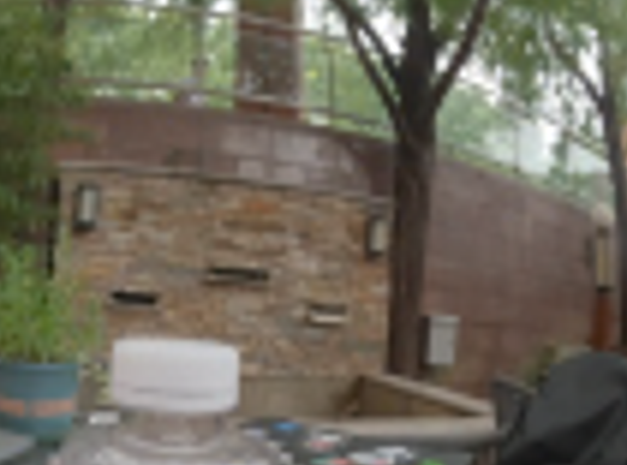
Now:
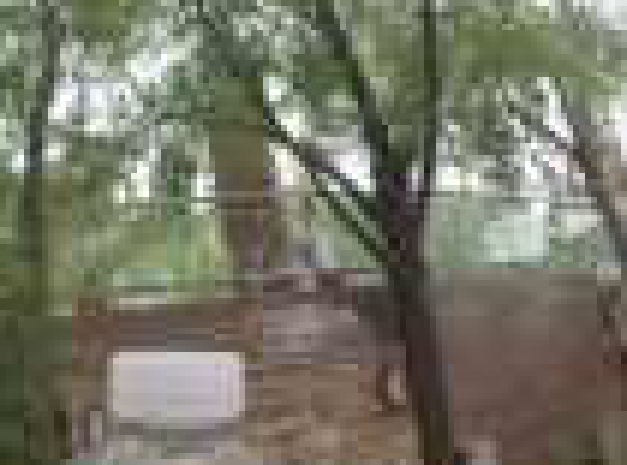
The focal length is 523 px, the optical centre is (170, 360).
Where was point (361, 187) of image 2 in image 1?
[390, 49]
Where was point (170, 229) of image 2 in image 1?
[187, 37]
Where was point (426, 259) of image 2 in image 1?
[435, 133]
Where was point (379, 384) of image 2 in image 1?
[364, 228]
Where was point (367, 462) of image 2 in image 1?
[338, 296]
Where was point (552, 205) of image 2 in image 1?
[564, 135]
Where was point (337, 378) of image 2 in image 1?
[327, 211]
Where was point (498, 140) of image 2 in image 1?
[527, 59]
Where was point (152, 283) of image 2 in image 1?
[163, 81]
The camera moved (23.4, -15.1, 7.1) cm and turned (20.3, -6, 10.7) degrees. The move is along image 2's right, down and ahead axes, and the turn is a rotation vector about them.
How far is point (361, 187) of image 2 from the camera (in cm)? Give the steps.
Match in image 1: (390, 49)
Lens distortion: too large to triangulate
Depth by eye ≈ 374.6 cm
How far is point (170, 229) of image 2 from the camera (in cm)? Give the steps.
Match in image 1: (187, 37)
Lens distortion: too large to triangulate
Depth by eye ≈ 374.5 cm
